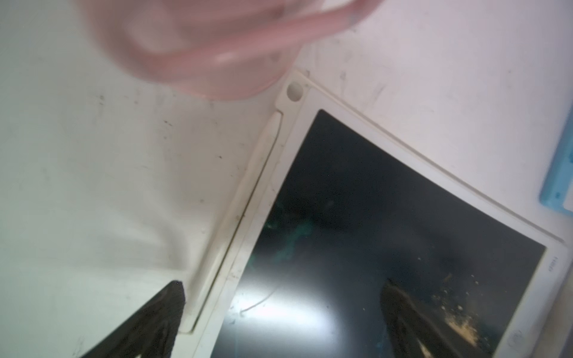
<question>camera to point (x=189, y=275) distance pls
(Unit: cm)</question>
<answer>approximately 10.9 centimeters</answer>
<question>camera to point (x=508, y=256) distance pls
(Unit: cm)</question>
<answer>approximately 15.0 centimeters</answer>
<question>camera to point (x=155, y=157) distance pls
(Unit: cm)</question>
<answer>approximately 9.8 centimeters</answer>
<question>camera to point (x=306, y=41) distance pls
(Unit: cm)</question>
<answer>approximately 10.1 centimeters</answer>
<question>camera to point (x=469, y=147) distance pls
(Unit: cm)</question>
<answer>approximately 13.1 centimeters</answer>
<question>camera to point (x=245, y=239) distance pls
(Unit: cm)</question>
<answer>approximately 11.2 centimeters</answer>
